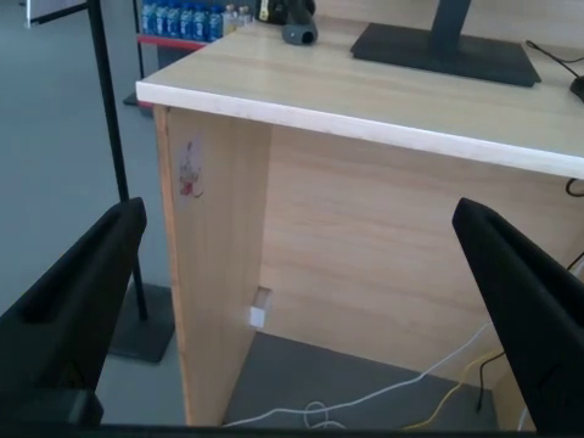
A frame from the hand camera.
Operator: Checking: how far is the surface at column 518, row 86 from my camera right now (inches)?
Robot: 18.9 inches
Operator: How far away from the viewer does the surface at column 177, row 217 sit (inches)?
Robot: 19.5 inches
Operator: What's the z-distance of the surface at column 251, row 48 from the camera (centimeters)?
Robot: 50.5 centimeters
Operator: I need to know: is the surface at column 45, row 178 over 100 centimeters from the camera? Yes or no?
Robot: Yes
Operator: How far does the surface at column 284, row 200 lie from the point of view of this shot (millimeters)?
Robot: 935 millimeters
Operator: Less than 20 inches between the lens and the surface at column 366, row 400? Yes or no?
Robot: No
